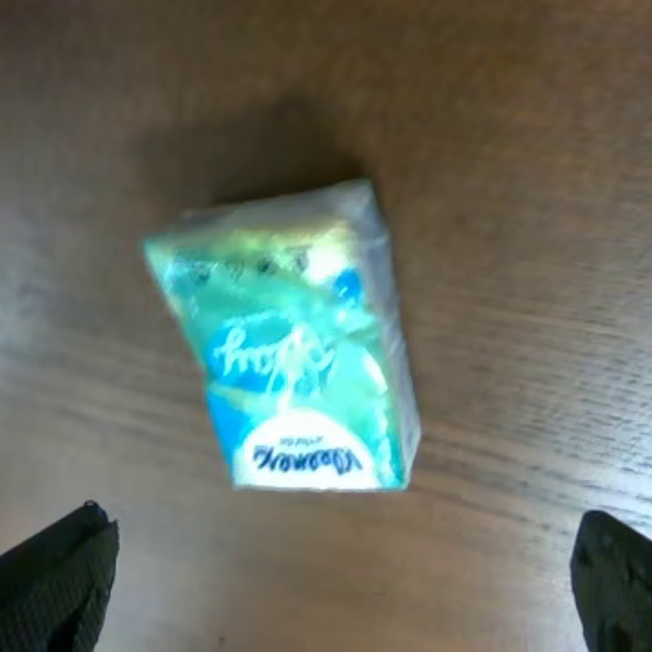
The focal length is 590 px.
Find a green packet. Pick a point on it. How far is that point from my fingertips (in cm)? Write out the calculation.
Where the fingertips would meet: at (339, 540), depth ≈ 9.5 cm
Green packet: at (270, 265), depth ≈ 12.6 cm
Ahead = object depth - fingertip depth = 12.6 - 9.5 = 3.1 cm
Right of the fingertips ≈ -1.5 cm
Down from the fingertips ≈ -4.7 cm
Total distance = √(ahead² + right² + down²) = √(3.1² + (-1.5)² + (-4.7)²) = 5.8 cm
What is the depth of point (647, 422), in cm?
15.2
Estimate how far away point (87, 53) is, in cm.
14.7
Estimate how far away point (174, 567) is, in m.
0.232
